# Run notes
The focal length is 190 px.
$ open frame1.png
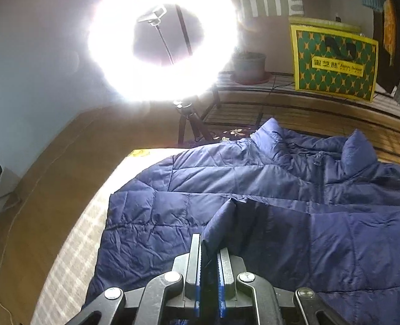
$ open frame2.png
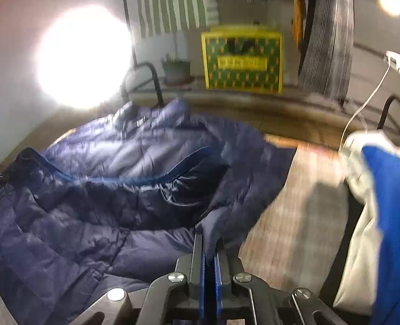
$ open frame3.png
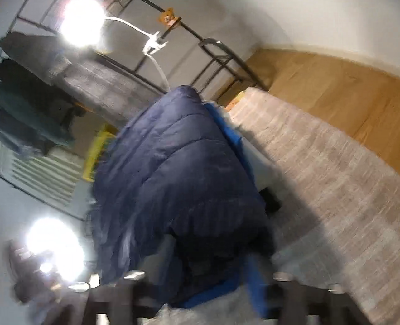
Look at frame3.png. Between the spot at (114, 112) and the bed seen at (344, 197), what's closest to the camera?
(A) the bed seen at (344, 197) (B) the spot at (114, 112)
(A)
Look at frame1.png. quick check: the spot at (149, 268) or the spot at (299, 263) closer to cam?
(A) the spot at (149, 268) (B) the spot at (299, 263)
(B)
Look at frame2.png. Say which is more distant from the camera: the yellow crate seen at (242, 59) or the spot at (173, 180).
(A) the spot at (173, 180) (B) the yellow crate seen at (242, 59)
(B)
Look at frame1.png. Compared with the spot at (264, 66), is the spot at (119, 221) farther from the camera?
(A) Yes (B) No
(B)
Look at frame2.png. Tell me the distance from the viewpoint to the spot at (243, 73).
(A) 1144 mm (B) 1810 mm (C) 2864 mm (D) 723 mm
(D)
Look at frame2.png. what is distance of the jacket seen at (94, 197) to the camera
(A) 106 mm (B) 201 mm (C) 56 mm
(B)
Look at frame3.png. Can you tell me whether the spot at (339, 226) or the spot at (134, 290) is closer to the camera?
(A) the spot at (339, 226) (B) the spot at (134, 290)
(B)
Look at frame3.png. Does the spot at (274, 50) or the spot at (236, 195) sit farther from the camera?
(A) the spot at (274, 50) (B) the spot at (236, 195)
(A)
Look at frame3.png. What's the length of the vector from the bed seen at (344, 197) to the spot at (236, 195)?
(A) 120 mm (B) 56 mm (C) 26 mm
(A)
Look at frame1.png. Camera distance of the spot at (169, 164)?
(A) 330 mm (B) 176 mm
(A)
